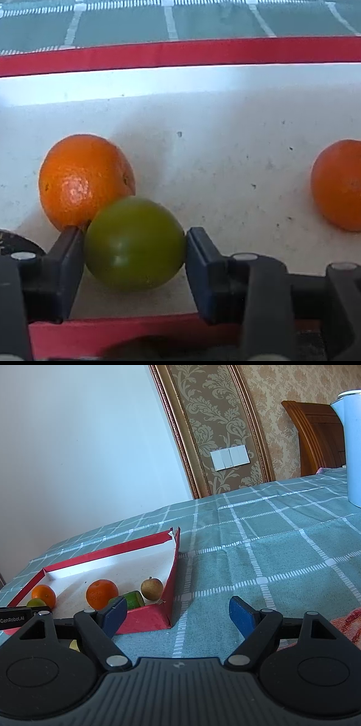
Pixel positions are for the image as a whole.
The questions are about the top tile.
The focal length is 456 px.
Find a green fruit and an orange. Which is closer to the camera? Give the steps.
Green fruit: pixel (135, 253), depth: about 13.2 cm
Orange: pixel (86, 180), depth: about 17.0 cm
Comparison: 13.2 < 17.0
Answer: green fruit
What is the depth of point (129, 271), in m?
0.132
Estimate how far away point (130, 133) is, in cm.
25.8
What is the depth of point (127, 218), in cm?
13.8
